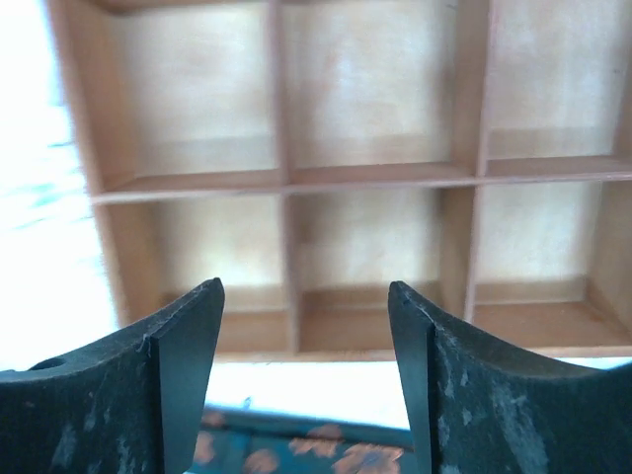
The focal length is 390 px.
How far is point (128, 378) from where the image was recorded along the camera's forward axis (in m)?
0.077

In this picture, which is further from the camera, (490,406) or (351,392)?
(351,392)

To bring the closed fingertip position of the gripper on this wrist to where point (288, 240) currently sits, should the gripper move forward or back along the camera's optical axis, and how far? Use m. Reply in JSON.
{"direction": "forward", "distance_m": 0.042}

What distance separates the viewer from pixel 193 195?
0.554 feet

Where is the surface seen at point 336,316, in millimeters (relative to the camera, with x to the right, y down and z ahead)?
(10, 44, 224)

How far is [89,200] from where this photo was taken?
0.173 metres

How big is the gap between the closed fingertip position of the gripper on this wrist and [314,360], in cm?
5.8

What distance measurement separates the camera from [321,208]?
0.215m

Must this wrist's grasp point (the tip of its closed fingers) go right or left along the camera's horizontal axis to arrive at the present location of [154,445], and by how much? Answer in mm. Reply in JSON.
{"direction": "left", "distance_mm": 32}

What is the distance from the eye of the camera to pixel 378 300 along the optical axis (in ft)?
0.762

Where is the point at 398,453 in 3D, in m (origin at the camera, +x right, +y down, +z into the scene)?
(0.054, 0.145, 0.261)

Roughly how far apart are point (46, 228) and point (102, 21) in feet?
0.393

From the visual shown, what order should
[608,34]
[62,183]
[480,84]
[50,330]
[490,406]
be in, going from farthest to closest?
[50,330]
[62,183]
[608,34]
[480,84]
[490,406]

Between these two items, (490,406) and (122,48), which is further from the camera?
(122,48)

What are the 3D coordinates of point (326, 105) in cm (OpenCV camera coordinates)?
(0.4, -6.9, 19.7)

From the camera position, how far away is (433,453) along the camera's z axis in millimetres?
91

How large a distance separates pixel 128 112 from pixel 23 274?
123 millimetres

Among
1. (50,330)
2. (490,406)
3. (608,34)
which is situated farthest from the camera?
(50,330)

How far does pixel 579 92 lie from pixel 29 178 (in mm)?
296

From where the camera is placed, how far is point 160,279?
229 millimetres

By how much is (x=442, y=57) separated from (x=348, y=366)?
7.33 inches

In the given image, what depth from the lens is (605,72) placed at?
7.45 inches

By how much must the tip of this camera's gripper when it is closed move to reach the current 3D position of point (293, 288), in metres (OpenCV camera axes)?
(-0.007, 0.006, 0.049)

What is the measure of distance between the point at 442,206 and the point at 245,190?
0.108m

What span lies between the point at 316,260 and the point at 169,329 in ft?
0.436

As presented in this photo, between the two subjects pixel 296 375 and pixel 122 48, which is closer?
pixel 122 48

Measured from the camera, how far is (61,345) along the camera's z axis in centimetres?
24.8
